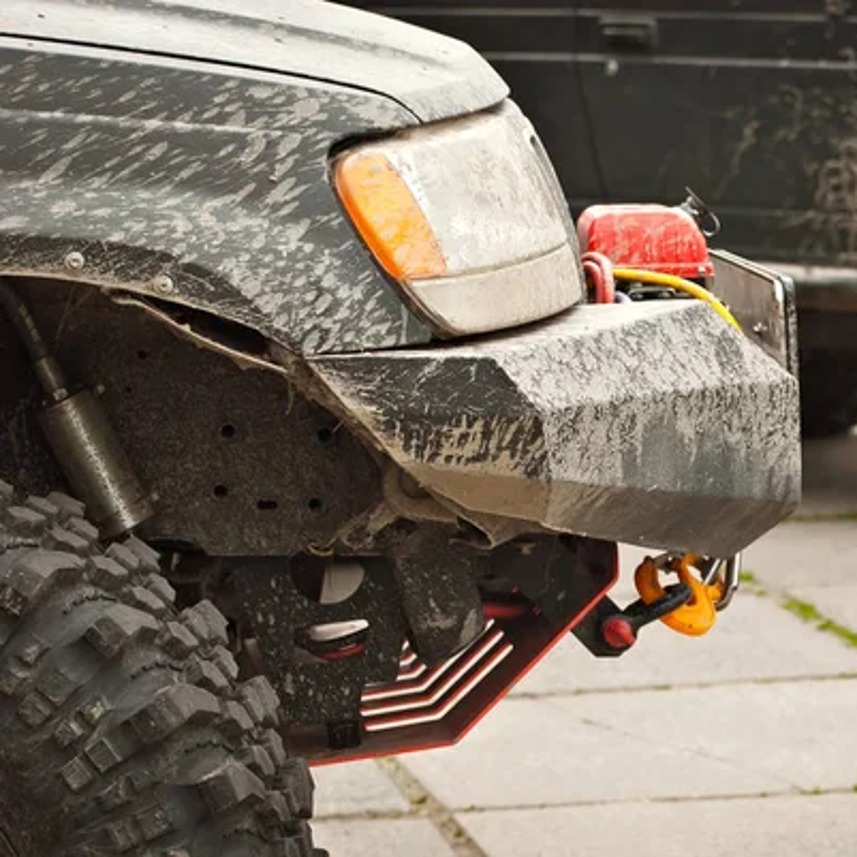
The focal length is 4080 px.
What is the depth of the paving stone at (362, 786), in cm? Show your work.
Endpoints: (315, 810), (410, 805)
Physical size ≈ 18.8 cm
Size in pixels = √((410 − 315)² + (810 − 805)²) = 95 px
Distance from the camera = focal length × physical size ÷ size in pixels = 4080 × 18.8 ÷ 95 = 807.4 cm
